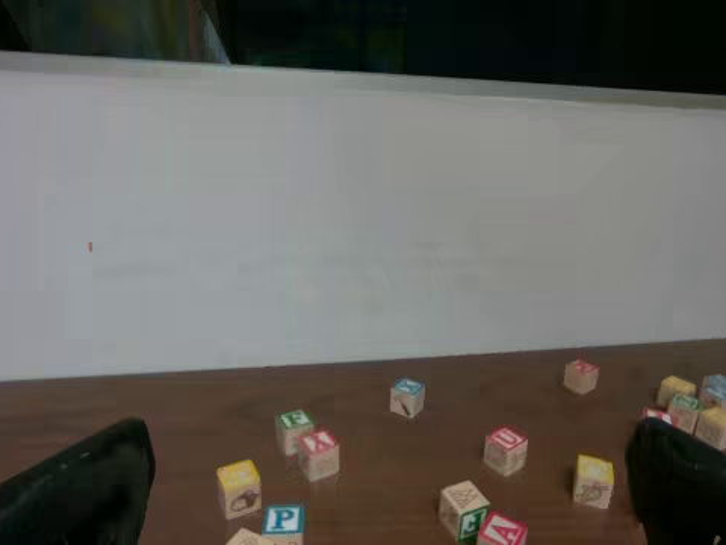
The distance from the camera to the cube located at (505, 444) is 47.3 cm.
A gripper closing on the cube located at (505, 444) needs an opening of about 4.1 cm.
